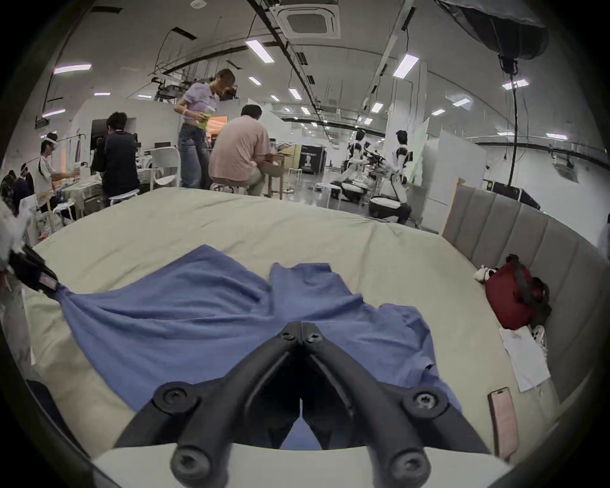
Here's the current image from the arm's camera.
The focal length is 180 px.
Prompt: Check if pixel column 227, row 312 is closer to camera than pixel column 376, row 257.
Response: yes

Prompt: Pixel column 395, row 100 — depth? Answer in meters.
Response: roughly 3.959m

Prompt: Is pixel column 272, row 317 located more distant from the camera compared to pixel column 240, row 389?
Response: yes

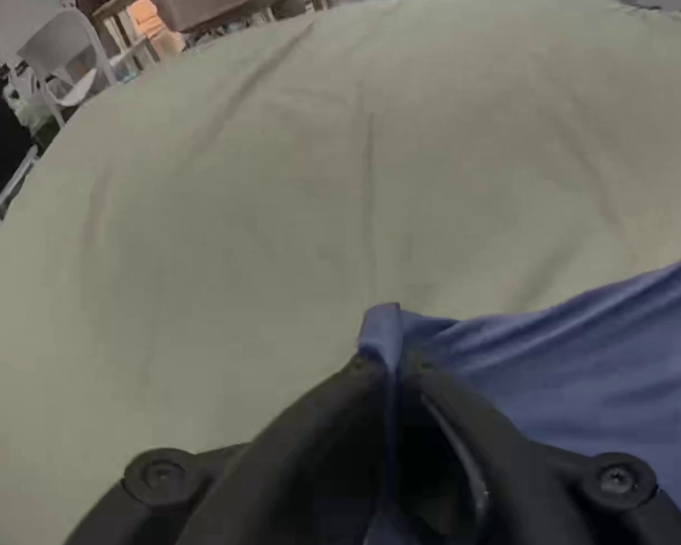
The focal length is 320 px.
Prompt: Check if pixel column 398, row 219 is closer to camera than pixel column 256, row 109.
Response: yes

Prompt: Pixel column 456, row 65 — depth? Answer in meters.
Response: roughly 0.274m

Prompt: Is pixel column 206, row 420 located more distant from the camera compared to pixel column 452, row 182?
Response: no

